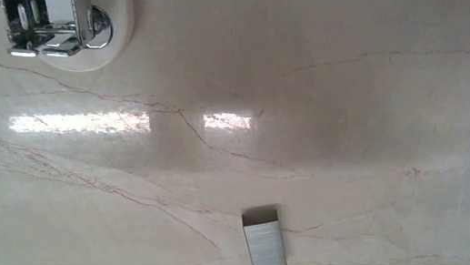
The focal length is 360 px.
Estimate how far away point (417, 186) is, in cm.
12.0
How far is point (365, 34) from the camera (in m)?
0.093
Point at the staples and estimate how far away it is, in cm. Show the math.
Position in the image: (263, 244)
Opposite edges: (246, 244), (282, 237)
Size in pixels = sqrt((282 - 246)^2 + (244 - 237)^2) = 37 px
Real size: about 1.3 cm
Depth = focal length * real size / size in pixels = 360 * 1.3 / 37 = 12.6 cm
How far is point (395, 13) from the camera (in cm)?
9.0
